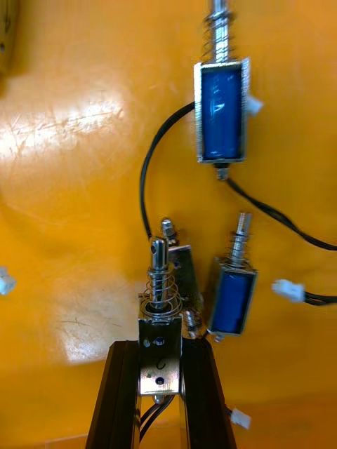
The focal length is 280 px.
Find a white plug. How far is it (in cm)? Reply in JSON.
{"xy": [282, 287], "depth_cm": 9.1}
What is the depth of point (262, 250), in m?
0.120
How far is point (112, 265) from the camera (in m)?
0.121
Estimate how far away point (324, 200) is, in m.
0.113
